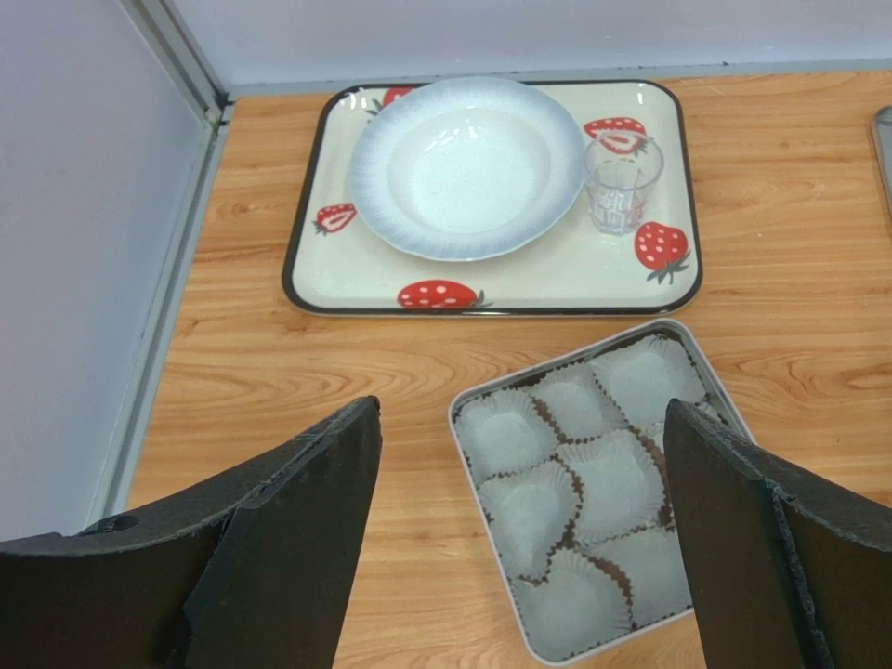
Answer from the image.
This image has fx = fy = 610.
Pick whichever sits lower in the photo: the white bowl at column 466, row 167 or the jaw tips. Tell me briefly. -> In the photo, the jaw tips appear lower than the white bowl at column 466, row 167.
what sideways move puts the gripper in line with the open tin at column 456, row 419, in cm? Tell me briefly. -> Looks like 5.0 cm left.
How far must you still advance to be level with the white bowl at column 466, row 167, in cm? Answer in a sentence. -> The white bowl at column 466, row 167 is 39.8 cm ahead.
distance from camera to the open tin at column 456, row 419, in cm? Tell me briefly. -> Close to 43.3 cm.
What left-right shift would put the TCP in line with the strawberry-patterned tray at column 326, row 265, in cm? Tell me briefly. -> Probably 17.7 cm left.
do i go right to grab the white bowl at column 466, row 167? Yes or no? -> no
